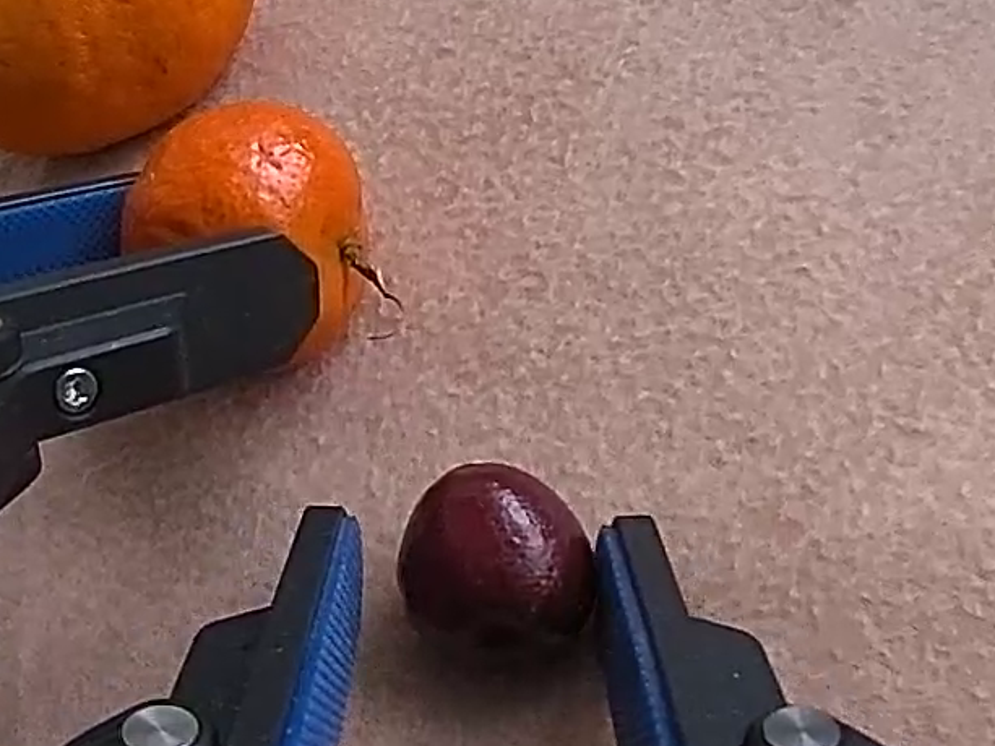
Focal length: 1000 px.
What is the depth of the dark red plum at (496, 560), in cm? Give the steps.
Real span ≈ 2.2 cm
Edge pixels: (496, 463), (496, 647)
Span in pixels = 647 − 463 = 184 px
Distance from the camera = focal length × real span ÷ span in pixels = 1000 × 2.2 ÷ 184 = 12.0 cm
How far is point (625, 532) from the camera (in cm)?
11.2
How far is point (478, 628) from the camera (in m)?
0.113
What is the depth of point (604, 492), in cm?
13.2
